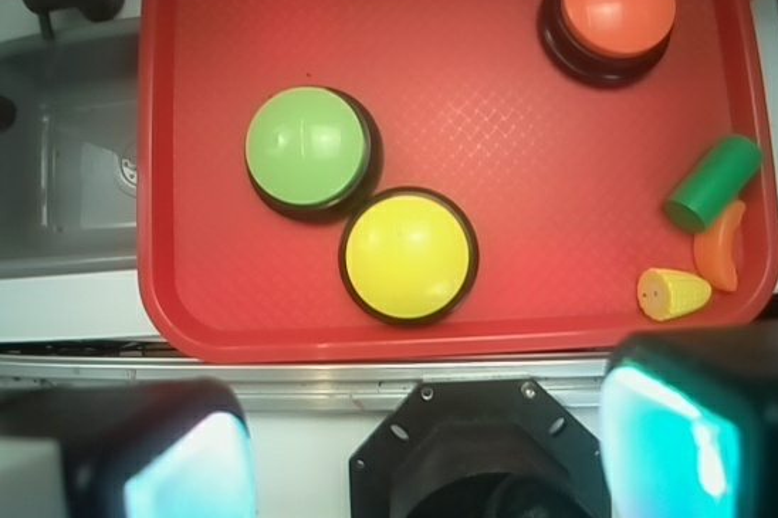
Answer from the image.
**Question:** Imagine looking back at the camera from the far side of the scene. Would the green cylinder at pixel (713, 182) be on your left or right compared to the green button at pixel (308, 148)?
Options: right | left
**Answer:** left

**Question:** Of the green button at pixel (308, 148) or the green cylinder at pixel (713, 182), which one would someone be wrong to call the one on the right in this photo?
Options: the green cylinder | the green button
**Answer:** the green button

